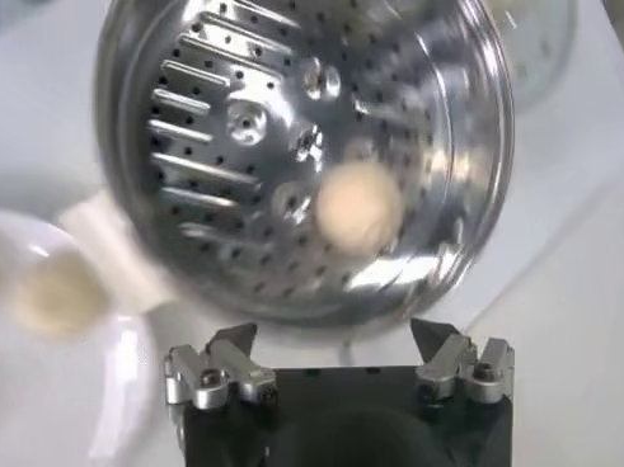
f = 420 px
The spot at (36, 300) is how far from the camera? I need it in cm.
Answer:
About 42.5cm.
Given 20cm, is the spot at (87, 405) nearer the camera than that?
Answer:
No.
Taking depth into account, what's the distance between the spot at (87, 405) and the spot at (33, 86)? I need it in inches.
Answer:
About 13.0in.
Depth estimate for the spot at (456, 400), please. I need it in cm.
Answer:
About 14.4cm.
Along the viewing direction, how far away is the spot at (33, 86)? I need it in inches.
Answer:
About 16.9in.
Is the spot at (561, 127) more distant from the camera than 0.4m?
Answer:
Yes.
